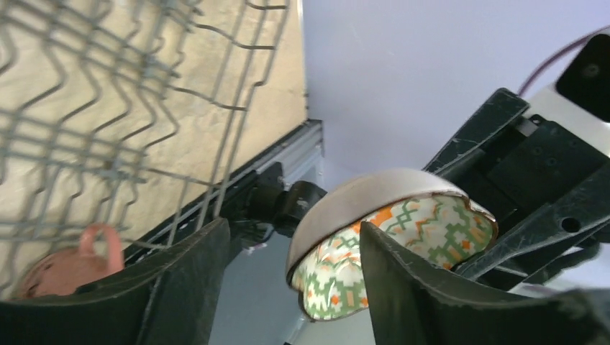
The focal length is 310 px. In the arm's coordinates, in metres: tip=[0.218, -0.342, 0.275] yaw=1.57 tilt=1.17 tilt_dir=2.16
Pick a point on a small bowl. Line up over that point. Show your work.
Small bowl: at (403, 199)
Spot straight below the gripper: (293, 225)
Gap right in the picture ≈ 0.015 m
Gap up in the picture ≈ 0.017 m
Picture right, in the arm's axes = (cos(yaw), sin(yaw)) = (cos(1.57), sin(1.57)) = (0.001, 1.000)
Picture up, in the arm's axes = (-sin(yaw), cos(yaw)) = (-1.000, 0.001)
Move = gap right · picture right + gap up · picture up = 0.015 · (0.001, 1.000) + 0.017 · (-1.000, 0.001) = (-0.017, 0.015) m
New position = tip + move = (0.218, -0.342) + (-0.017, 0.015) = (0.201, -0.327) m
Length of the move = √((-0.017)² + 0.015²) = 0.023 m
Lined up already (within 0.02 m)? 0.023 ≥ 0.02, so no
